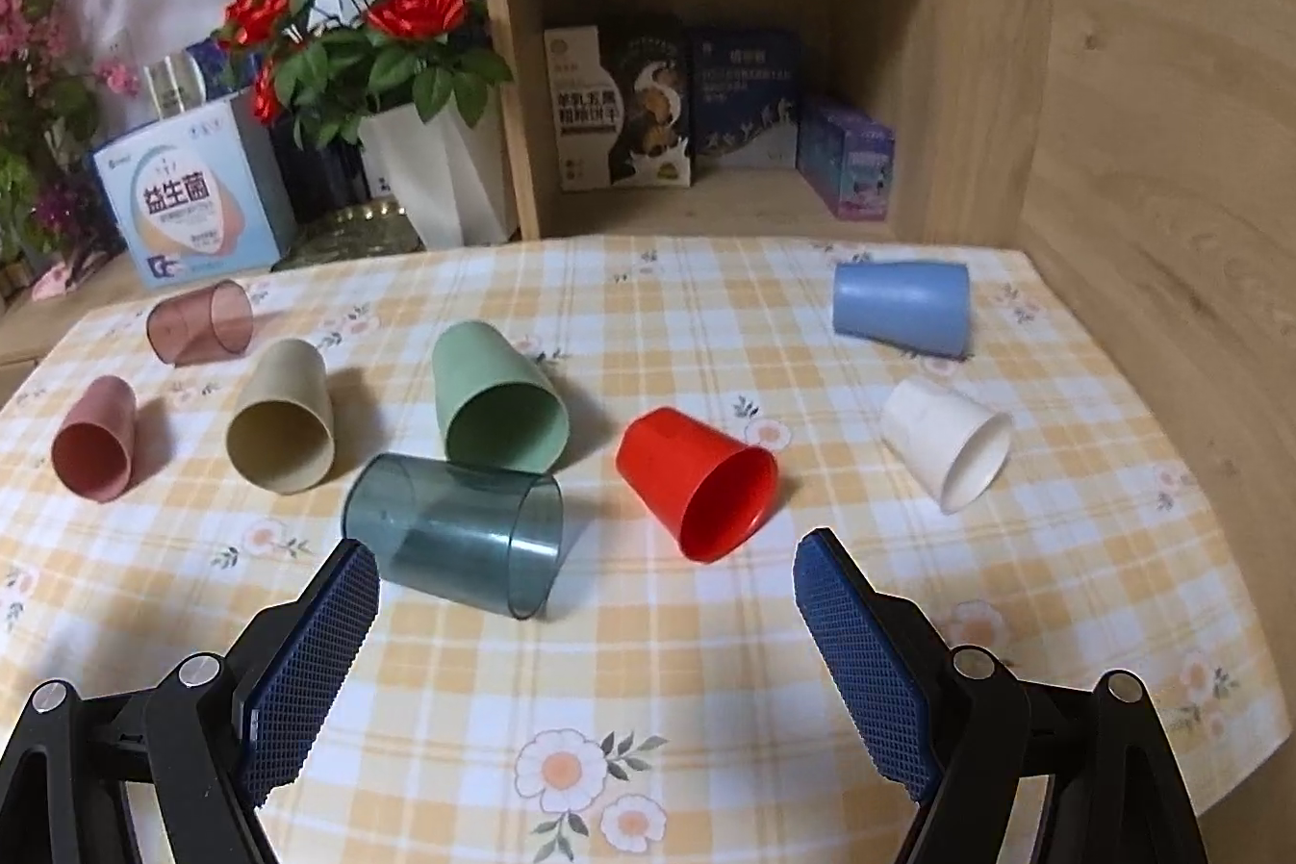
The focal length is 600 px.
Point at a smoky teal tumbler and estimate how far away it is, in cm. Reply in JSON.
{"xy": [457, 523], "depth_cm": 24.8}
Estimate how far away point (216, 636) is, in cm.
26.9
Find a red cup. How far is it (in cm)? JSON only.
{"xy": [698, 480], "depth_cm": 26.0}
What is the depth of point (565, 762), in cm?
21.8
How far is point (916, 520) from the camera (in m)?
0.293
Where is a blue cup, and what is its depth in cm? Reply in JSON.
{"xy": [904, 307], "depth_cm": 38.3}
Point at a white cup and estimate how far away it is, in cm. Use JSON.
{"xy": [948, 442], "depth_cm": 27.2}
